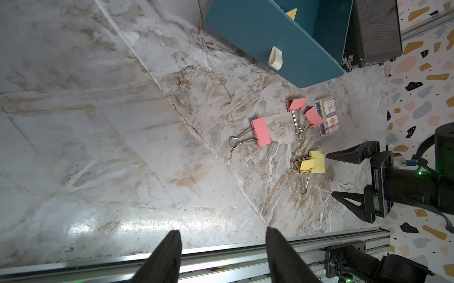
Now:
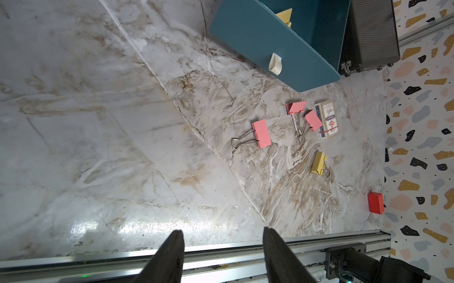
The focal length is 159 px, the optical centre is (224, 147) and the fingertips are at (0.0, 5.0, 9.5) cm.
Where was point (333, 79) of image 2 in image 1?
[336, 74]
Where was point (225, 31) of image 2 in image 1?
[222, 23]
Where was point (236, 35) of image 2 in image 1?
[233, 28]
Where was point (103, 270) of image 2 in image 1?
[96, 275]
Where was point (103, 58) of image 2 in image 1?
[91, 52]
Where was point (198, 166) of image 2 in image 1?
[195, 166]
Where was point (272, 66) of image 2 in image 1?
[272, 61]
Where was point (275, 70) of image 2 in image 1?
[275, 64]
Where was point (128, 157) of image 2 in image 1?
[121, 158]
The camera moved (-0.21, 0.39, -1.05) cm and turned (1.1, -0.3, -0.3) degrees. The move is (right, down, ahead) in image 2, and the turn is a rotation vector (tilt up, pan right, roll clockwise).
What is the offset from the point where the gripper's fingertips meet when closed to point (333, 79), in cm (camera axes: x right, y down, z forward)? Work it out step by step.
In image 1: (336, 74)
Lens distortion: small
With the camera's turn undone = (336, 74) rotated by (-1.1, 0.3, 0.3) degrees = (337, 78)
Disparity in x = 337 - 333 = 4 px, too small to triangulate
Depth ≈ 22.7 cm
Right of the camera ≈ 15.5 cm
Down from the camera ≈ -9.1 cm
From the fingertips = (right, down, depth) - fingertips = (15.5, -9.1, 22.7) - (0.0, 5.0, 9.5) = (15.5, -14.1, 13.2) cm
Would closing now pinch that exact spot? no
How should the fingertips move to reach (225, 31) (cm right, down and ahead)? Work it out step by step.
In image 1: (222, 23)
Lens distortion: small
With the camera's turn undone = (222, 23) rotated by (-1.1, 0.3, 0.3) degrees = (223, 28)
Disparity in y = 28 - 31 = -3 px, too small to triangulate
Depth ≈ 19.8 cm
Right of the camera ≈ 0.2 cm
Down from the camera ≈ -13.6 cm
From the fingertips = (right, down, depth) - fingertips = (0.2, -13.6, 19.8) - (0.0, 5.0, 9.5) = (0.2, -18.6, 10.3) cm
Would closing now pinch that exact spot? no
